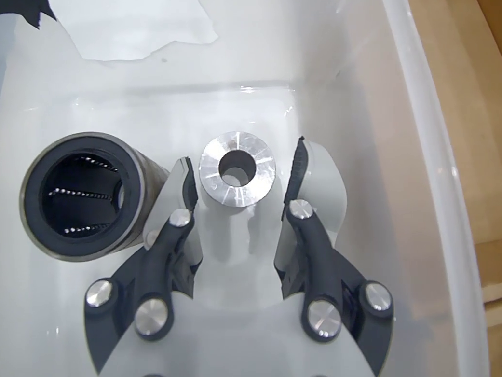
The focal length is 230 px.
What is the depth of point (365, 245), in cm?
10.6
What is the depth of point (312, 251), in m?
0.074
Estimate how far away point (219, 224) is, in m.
0.158
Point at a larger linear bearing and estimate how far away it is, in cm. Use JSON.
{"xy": [83, 203], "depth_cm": 11.3}
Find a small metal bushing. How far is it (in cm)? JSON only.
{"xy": [237, 194], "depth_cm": 11.2}
